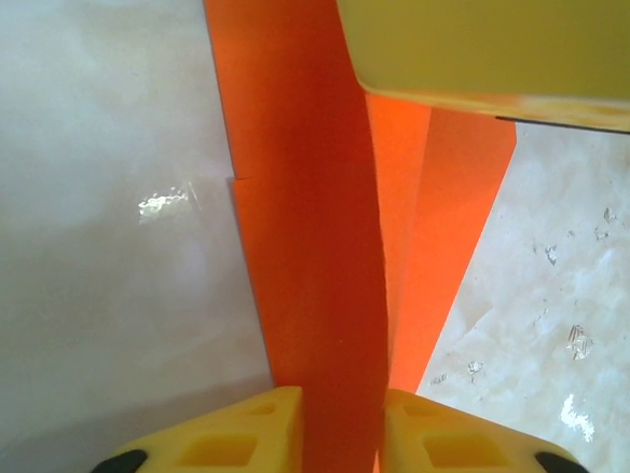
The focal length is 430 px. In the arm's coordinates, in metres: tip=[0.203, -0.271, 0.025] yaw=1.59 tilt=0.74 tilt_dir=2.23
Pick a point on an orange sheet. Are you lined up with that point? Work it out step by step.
Orange sheet: at (313, 206)
Where the gripper would land if it went straight down: (341, 408)
Offset right in the image ≈ -0.009 m
Offset up in the image ≈ 0.044 m
Image right, in the arm's axes = (cos(yaw), sin(yaw)) = (cos(1.59), sin(1.59)) = (-0.019, 1.000)
Image up, in the arm's axes = (-sin(yaw), cos(yaw)) = (-1.000, -0.019)
Move = offset right × image right + offset up × image up = -0.009 × (-0.019, 1.000) + 0.044 × (-1.000, -0.019) = (-0.044, -0.010) m
New position = tip + move = (0.203, -0.271) + (-0.044, -0.010) = (0.159, -0.281) m
Distance to move = √((-0.044)² + (-0.010)²) = 0.045 m
Lined up (within 0.02 m)? 0.045 ≥ 0.02, so no
